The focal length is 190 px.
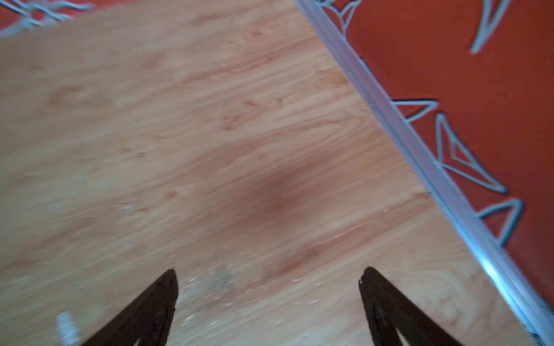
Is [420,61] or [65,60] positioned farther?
[65,60]

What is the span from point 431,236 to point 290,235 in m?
0.146

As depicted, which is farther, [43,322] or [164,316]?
[43,322]

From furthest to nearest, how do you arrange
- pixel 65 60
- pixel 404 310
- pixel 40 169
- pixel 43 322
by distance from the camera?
pixel 65 60 > pixel 40 169 > pixel 43 322 > pixel 404 310

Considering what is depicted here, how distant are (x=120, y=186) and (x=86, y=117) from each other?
11.0 cm

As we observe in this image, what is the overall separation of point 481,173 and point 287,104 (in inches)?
9.84

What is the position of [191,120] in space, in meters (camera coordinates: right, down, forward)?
(-0.102, -0.056, 0.248)

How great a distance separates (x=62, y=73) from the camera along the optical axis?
0.900 feet

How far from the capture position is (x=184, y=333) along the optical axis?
0.566ft

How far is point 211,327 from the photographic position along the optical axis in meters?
0.174

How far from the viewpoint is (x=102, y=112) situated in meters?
0.252

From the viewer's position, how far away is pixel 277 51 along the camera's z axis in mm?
290

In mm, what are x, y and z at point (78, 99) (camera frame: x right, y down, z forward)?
(-258, -86, 259)

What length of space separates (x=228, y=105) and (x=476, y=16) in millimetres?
276

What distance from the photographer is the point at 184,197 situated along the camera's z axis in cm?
21.4

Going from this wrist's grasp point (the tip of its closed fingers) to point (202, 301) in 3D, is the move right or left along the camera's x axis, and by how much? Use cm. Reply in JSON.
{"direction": "left", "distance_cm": 6.3}

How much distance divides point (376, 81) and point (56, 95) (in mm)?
469

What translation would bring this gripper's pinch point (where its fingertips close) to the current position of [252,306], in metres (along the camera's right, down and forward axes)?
(-0.016, 0.071, 0.085)

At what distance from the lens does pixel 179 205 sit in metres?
0.211

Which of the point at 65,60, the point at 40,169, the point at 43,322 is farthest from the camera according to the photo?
the point at 65,60

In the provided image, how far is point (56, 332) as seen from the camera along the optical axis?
0.172 meters

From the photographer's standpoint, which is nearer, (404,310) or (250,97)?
(404,310)

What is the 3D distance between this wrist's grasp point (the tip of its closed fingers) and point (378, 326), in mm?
50

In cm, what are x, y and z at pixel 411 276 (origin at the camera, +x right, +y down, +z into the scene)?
(13.6, 10.0, 18.8)

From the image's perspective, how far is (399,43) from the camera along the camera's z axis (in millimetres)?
273

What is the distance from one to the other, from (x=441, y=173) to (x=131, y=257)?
1.283ft

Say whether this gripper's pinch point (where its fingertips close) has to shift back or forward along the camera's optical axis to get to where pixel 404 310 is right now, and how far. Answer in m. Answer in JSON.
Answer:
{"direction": "back", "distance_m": 0.027}
